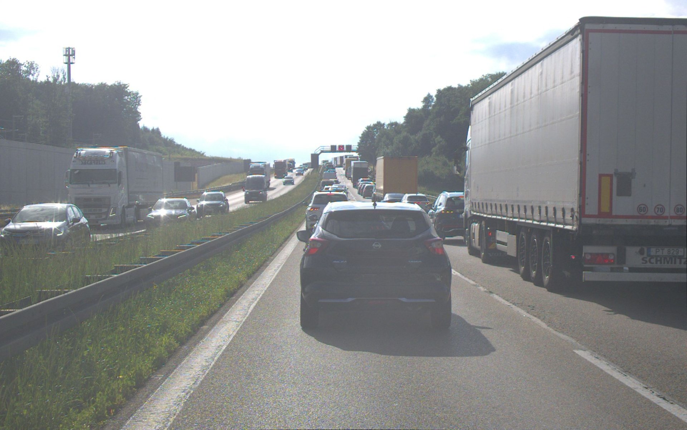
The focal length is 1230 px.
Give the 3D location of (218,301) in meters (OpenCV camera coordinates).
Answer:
(-1.62, 1.18, 16.09)

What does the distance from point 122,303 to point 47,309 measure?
3.16 metres

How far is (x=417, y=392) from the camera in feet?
31.7

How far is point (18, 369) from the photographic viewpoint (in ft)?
26.7

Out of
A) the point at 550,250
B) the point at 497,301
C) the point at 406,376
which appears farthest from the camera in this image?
the point at 550,250

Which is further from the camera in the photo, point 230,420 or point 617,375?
point 617,375

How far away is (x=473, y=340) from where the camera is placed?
1320 cm

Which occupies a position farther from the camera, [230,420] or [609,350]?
[609,350]

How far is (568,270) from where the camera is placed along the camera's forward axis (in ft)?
63.6

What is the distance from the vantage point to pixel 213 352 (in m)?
12.0

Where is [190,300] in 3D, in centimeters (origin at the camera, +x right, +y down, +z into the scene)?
(-175, 104, 1428)

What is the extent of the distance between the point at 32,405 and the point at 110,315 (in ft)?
14.1

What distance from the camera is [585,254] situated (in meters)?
19.3

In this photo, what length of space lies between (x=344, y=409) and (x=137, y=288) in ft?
15.5

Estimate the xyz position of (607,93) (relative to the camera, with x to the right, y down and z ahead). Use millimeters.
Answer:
(3691, -1610, 17008)

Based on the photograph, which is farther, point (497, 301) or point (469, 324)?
point (497, 301)

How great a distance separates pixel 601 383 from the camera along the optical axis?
1024 cm

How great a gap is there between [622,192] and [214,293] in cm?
577

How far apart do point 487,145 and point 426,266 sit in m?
16.1

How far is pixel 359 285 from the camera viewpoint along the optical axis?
13.6m

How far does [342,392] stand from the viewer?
9558 millimetres

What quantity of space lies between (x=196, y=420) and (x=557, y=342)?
18.4ft

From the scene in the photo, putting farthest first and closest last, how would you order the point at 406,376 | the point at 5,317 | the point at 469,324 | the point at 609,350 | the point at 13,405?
the point at 469,324
the point at 609,350
the point at 406,376
the point at 5,317
the point at 13,405
